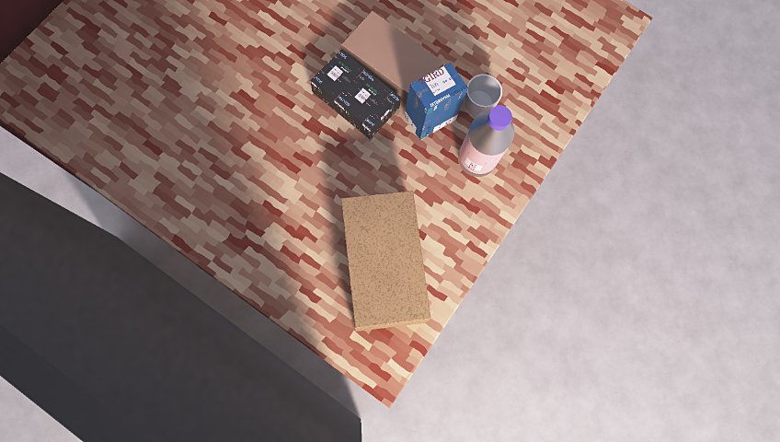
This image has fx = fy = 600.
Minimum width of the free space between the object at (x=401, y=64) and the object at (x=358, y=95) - 0.5 cm
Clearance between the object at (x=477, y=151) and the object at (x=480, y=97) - 3.5 cm
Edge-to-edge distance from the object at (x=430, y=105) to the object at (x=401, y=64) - 0.5 cm
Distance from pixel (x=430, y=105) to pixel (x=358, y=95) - 13.2 cm
